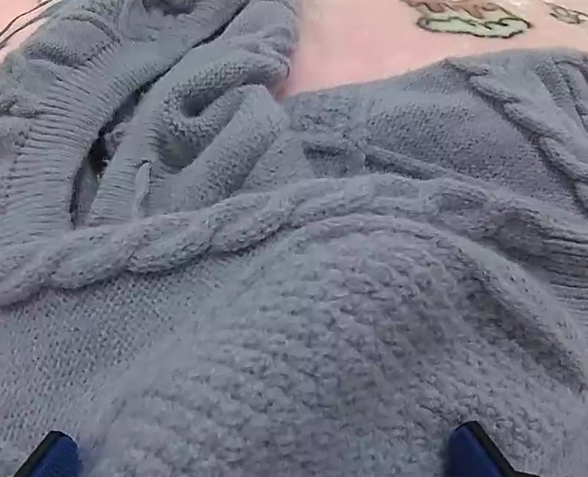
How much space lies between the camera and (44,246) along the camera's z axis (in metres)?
0.128

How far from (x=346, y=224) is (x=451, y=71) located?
0.382ft

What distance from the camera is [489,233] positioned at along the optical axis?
135 millimetres

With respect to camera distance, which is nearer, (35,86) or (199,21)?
(35,86)

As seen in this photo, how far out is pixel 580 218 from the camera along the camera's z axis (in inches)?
5.89

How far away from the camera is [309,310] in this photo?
0.320 feet

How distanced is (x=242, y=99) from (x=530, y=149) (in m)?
0.115

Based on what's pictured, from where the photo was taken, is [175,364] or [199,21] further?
[199,21]

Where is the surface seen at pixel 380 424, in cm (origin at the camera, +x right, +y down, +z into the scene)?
(2.0, 4.1, 9.4)

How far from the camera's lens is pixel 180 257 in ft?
0.410

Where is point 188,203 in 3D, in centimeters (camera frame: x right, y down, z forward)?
(-3.3, -1.2, 14.2)

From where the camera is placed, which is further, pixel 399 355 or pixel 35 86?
pixel 35 86

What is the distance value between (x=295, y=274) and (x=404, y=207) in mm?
44

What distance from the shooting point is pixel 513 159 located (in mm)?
164

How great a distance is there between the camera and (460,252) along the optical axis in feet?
0.372

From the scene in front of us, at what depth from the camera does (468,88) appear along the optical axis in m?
0.183

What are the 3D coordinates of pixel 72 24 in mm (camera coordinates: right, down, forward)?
(-113, -118, 201)

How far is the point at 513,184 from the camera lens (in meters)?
0.160

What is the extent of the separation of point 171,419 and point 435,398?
0.200 feet

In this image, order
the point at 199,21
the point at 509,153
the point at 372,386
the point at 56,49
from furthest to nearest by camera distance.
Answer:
1. the point at 199,21
2. the point at 56,49
3. the point at 509,153
4. the point at 372,386

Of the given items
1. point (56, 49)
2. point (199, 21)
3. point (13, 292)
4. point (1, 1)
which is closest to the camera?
point (13, 292)

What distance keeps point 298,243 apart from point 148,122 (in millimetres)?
96
